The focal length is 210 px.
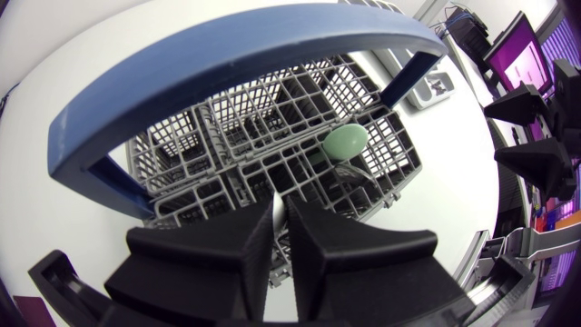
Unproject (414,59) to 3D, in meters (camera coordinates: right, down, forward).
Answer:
(0.100, -0.067, 0.122)

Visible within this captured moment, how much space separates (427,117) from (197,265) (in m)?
0.49

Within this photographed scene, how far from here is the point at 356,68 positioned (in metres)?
0.19

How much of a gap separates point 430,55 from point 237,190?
16.1cm

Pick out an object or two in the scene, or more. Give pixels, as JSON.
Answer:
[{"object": "pale handle", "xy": [279, 213]}, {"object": "cutlery basket", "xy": [182, 155]}]

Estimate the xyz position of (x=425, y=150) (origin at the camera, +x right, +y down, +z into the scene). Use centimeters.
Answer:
(28.2, 0.4, 33.5)

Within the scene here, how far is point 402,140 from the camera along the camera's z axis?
0.17 m

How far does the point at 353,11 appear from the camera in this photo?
1.93 inches

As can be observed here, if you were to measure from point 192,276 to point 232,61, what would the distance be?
4.3cm

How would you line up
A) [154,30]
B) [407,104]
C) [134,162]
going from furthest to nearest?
1. [407,104]
2. [154,30]
3. [134,162]

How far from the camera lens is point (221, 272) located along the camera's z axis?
0.03m

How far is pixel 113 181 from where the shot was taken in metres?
0.06

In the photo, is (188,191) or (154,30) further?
(154,30)

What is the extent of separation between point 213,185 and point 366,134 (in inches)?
3.96

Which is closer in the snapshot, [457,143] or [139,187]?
[139,187]

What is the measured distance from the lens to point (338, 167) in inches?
5.48

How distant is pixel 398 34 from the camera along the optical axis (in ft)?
0.17

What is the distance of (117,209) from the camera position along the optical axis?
0.225 feet
